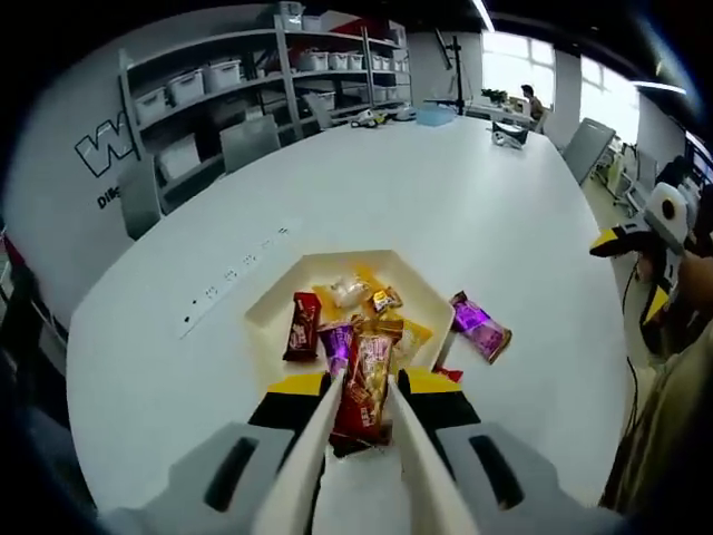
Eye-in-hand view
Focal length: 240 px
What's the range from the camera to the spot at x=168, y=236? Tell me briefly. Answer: The distance from the camera to the spot at x=168, y=236 is 19.4 inches.
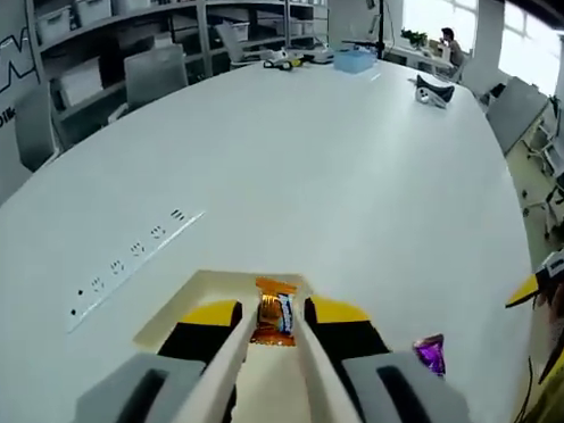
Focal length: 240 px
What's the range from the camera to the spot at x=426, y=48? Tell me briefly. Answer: The distance from the camera to the spot at x=426, y=48 is 84.8 inches.
